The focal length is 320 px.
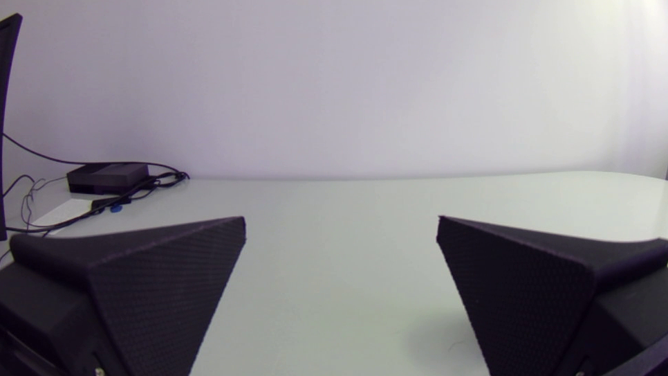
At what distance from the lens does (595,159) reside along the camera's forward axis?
77.8 cm

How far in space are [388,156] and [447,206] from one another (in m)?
0.223

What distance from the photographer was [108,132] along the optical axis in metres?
0.777

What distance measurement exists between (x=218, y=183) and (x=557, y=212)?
0.819 metres

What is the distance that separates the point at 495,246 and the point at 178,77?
33.01 inches

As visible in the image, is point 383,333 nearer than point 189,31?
Yes

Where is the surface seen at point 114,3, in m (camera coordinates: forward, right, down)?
(0.626, -0.650, -0.504)

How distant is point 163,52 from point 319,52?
1.388 ft

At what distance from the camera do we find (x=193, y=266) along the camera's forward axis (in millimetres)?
77

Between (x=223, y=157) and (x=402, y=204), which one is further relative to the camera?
(x=223, y=157)

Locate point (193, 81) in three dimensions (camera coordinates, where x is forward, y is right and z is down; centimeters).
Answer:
(72.0, -36.5, -26.4)

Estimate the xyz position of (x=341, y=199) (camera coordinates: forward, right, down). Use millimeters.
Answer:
(686, 17, 26)

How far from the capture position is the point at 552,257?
0.053 meters

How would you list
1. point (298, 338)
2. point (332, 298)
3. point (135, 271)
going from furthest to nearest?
point (332, 298), point (298, 338), point (135, 271)

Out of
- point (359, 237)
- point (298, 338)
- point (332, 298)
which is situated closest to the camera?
point (298, 338)

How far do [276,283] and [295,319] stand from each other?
7.7cm

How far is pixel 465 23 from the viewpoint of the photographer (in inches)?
25.57

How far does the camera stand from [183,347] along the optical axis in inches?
2.77

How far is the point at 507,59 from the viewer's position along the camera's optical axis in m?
0.678

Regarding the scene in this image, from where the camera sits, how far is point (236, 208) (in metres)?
0.640

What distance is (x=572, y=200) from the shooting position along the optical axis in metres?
0.579

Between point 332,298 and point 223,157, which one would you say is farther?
point 223,157

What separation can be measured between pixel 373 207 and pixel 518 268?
22.72 inches
